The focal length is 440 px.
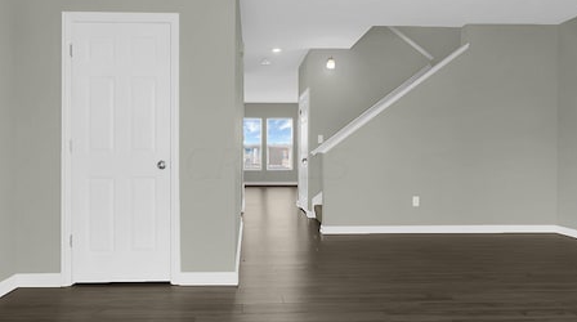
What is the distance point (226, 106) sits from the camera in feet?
11.0

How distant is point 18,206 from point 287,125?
1147 centimetres

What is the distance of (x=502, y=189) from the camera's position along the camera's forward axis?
5868mm

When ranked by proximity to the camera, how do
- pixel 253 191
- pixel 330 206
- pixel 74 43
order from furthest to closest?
1. pixel 253 191
2. pixel 330 206
3. pixel 74 43

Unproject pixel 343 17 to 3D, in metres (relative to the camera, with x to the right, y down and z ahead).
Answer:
(0.68, -1.79, 5.50)

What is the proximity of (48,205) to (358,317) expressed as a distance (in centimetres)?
241

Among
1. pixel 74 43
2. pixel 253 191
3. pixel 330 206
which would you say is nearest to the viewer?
pixel 74 43

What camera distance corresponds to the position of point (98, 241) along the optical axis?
332cm

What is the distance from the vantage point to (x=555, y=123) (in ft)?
19.3

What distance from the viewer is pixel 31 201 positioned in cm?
324

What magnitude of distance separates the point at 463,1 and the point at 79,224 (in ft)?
14.9

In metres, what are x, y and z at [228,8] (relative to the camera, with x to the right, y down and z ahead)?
(-0.47, -1.18, 3.36)

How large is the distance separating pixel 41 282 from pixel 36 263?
0.15m

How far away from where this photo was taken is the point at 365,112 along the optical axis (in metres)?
7.03

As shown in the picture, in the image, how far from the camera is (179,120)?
10.9 ft

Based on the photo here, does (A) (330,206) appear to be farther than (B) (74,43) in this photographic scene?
Yes

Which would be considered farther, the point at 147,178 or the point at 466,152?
the point at 466,152

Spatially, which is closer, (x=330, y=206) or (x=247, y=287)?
(x=247, y=287)

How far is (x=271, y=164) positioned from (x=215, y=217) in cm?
1107

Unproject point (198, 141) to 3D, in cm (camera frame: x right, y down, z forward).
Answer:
(-69, -15, 335)

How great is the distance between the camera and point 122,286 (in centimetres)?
330

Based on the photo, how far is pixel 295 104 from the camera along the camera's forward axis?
14434mm

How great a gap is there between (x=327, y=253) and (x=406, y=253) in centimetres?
82
